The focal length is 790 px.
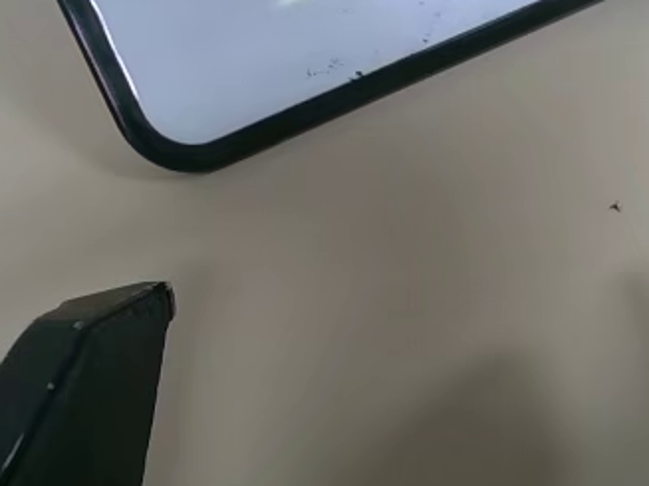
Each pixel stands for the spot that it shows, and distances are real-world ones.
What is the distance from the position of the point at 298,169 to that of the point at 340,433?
1.80 inches

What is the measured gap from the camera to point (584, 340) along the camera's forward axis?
120 millimetres

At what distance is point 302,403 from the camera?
0.376 ft

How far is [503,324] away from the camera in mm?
122

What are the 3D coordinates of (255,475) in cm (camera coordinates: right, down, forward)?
(-0.9, 3.2, 10.8)

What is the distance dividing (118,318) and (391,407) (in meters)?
0.05

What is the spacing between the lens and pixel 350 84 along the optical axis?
0.437 feet

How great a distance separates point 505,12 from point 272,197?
53mm

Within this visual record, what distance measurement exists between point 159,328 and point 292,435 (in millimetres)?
28

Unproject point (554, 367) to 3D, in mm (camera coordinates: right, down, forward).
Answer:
(35, 19, 117)

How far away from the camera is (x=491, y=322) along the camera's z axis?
12.2 cm

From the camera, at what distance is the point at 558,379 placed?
116mm

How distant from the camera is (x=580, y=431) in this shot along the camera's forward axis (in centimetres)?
11.1

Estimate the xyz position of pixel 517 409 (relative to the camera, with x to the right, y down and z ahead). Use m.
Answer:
(0.028, 0.025, 0.114)

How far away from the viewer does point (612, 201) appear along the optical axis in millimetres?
132

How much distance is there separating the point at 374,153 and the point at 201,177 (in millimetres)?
30

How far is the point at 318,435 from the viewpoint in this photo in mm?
112
